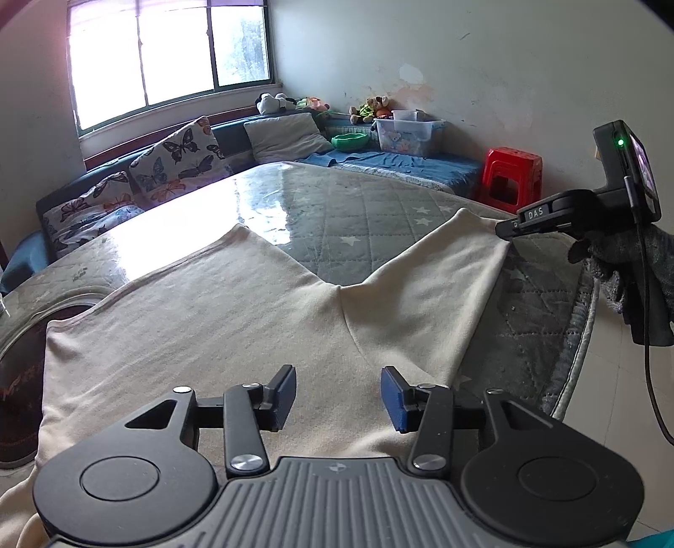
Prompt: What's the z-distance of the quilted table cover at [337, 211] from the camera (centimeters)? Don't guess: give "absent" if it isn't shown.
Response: Its depth is about 40.4 centimetres.

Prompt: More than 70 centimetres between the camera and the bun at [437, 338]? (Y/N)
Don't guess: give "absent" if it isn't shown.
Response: absent

